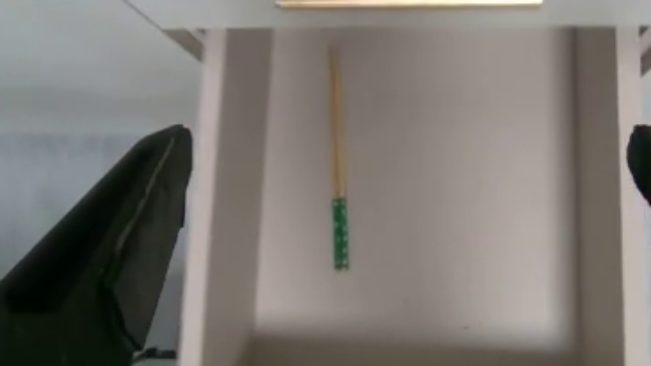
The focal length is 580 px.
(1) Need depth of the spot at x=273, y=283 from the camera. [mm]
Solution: 630
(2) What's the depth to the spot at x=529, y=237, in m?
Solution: 0.580
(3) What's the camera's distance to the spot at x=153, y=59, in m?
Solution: 0.489
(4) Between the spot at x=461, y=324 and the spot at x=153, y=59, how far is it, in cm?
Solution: 38.7
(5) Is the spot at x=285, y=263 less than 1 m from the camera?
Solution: yes
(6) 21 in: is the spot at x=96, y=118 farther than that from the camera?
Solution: yes
